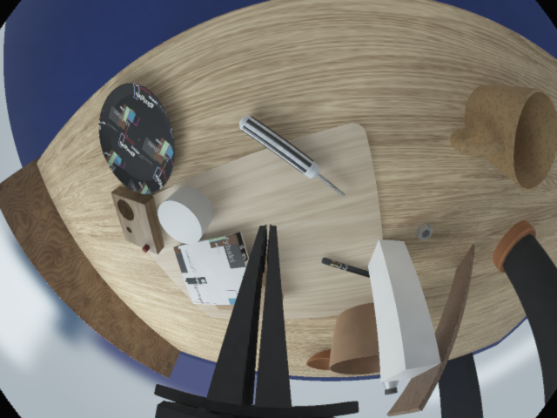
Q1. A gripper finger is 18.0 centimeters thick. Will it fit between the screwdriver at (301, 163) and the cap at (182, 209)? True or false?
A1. False.

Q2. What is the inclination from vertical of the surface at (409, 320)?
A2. 0°.

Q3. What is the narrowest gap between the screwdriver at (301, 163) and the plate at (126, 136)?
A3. 6.8 centimeters.

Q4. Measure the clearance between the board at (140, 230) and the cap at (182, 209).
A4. 3.1 centimeters.

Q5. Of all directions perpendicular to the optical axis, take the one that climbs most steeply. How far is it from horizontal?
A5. 34°.

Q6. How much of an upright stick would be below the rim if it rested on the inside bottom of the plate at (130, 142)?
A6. 0.9 centimeters.

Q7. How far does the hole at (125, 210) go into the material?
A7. 1.4 centimeters.

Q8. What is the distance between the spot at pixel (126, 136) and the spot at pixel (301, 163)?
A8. 20.2 centimeters.

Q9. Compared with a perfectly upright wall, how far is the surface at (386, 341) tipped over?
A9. 0°.

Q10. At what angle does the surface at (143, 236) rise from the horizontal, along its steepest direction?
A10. 0°.

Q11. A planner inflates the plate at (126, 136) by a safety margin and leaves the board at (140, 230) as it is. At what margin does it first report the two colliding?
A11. 0.7 centimeters.

